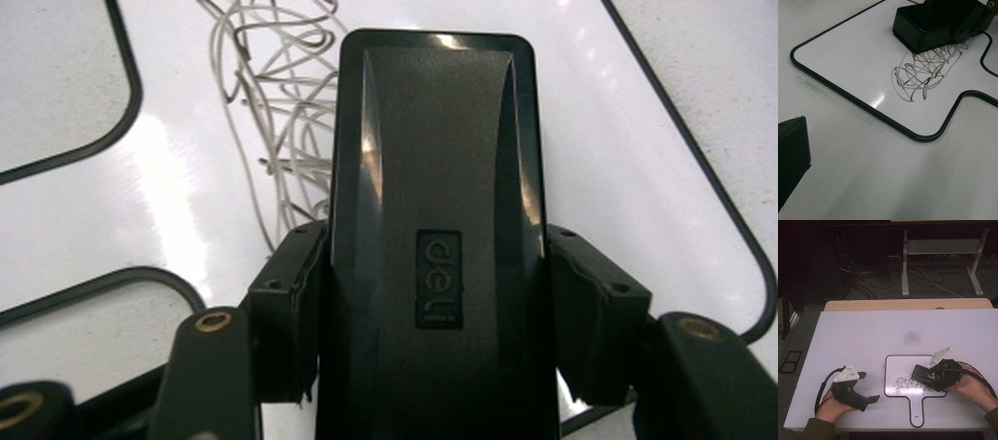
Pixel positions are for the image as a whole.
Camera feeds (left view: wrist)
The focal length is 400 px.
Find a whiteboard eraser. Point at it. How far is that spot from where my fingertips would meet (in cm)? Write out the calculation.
Where the fingertips would meet: at (419, 242), depth ~ 11.2 cm
Whiteboard eraser: at (431, 239), depth ~ 7.6 cm
Ahead = object depth - fingertip depth = 7.6 - 11.2 = -3.6 cm
Right of the fingertips ~ -0.1 cm
Down from the fingertips ~ -0.3 cm
Distance = sqrt(ahead**2 + right**2 + down**2) = sqrt((-3.6)**2 + (-0.1)**2 + (-0.3)**2) = 3.6 cm
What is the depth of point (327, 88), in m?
0.12
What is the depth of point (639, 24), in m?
0.14
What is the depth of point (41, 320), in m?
0.11
